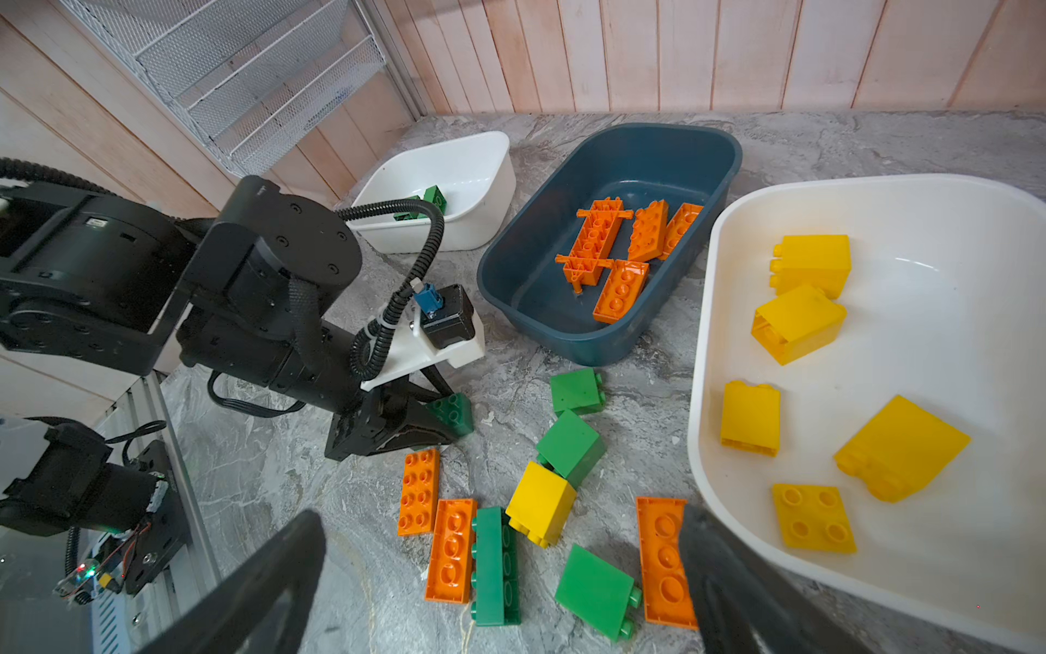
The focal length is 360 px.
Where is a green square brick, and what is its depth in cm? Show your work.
Location: (579, 396)
Endpoints: (552, 396), (599, 388)
Span in the image = √((599 - 552)² + (396 - 388)²) = 48 px
Real span ≈ 3.9 cm
Depth = focal length · real span / span in the image = 360 · 3.9 / 48 = 29.2 cm
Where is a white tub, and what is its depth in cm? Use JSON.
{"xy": [466, 167], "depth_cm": 55.7}
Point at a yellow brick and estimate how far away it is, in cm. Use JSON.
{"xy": [902, 448], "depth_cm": 19.7}
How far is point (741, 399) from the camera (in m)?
0.252
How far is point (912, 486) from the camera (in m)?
0.190
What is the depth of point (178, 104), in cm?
56.8
